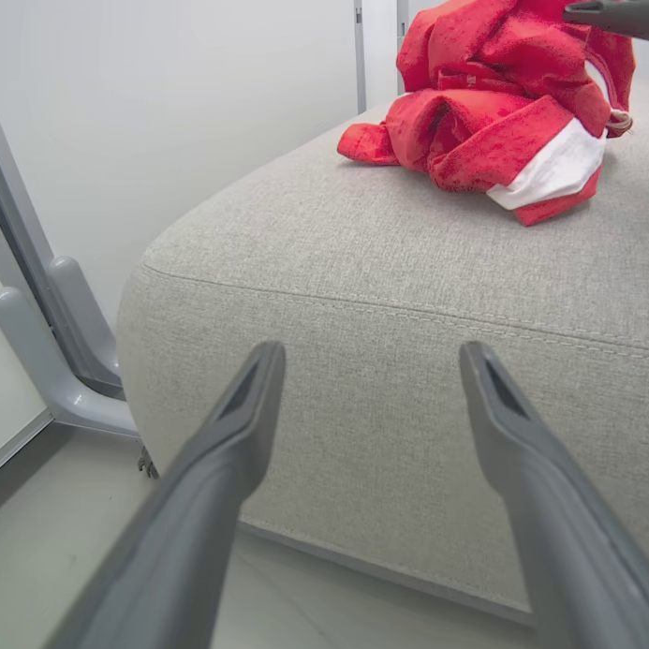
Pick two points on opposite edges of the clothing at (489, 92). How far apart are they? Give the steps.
True span: about 16.4 cm
Opposite edges: (398, 57), (607, 137)
Apparent span = sqrt((607 - 398)^2 + (137 - 57)^2) = 224 px
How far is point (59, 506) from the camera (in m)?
0.55
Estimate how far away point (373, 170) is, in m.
0.39
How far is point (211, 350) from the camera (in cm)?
30.6
